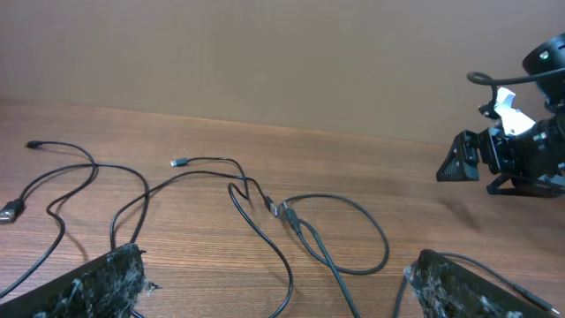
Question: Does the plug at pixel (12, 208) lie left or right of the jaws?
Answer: Left

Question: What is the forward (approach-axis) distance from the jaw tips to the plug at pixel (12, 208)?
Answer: 0.183m

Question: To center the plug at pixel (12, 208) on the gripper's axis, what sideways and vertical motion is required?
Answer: 0.294m left and 0.112m down

